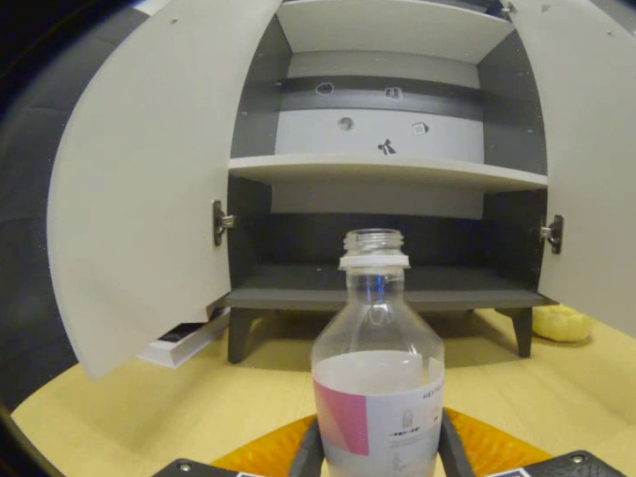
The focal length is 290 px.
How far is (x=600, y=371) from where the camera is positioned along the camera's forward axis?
22.8 cm

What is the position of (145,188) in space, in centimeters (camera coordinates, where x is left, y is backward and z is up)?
(15.7, -21.6, 5.5)

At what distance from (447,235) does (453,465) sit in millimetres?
559

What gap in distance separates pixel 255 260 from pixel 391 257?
418 millimetres

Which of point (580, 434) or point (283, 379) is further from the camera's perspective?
point (283, 379)

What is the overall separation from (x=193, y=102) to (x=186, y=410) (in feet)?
1.343

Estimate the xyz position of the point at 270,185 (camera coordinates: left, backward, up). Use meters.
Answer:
(0.100, -0.570, 0.125)

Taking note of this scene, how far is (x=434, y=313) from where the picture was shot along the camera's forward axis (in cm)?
55.9

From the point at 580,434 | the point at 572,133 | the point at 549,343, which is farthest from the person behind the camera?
the point at 549,343

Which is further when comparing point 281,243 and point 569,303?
point 281,243

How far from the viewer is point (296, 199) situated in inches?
23.19

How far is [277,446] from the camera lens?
9.0 cm

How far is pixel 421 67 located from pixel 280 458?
843 mm

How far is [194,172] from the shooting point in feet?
0.971

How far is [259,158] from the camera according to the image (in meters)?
0.358

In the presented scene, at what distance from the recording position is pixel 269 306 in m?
0.345

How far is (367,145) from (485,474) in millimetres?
660

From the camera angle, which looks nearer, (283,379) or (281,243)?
(283,379)

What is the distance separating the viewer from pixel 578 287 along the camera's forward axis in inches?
9.40

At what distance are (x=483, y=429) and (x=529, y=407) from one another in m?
0.270

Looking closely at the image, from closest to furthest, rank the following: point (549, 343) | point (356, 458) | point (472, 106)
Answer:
point (356, 458), point (549, 343), point (472, 106)

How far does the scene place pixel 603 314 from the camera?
0.183 m

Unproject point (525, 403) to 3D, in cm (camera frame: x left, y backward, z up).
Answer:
(-25.7, -22.4, -23.5)
